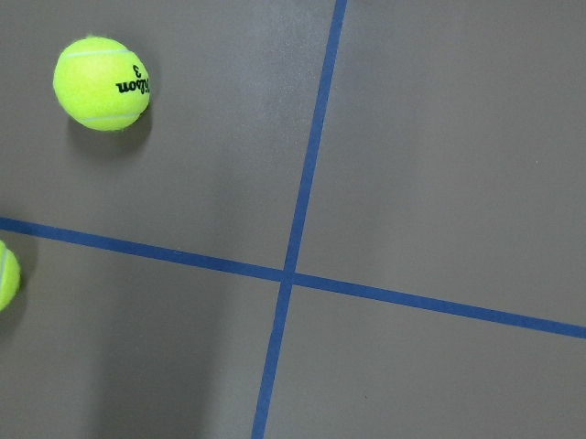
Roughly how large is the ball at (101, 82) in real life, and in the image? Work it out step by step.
True span ≈ 6.6 cm
Opposite edges: (73, 118), (128, 49)
Span in pixels = sqrt((128 - 73)^2 + (118 - 49)^2) = 88 px
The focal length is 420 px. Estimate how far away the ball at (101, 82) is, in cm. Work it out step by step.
Distance from the camera = focal length * true span / span in pixels = 420 * 6.6 / 88 = 31.5 cm
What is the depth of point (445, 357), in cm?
35.8
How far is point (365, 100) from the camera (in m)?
0.379
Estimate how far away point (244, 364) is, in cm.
34.5
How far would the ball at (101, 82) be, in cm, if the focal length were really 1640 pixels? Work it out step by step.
Distance from the camera = focal length * true span / span in pixels = 1640 * 6.6 / 88 = 123.0 cm
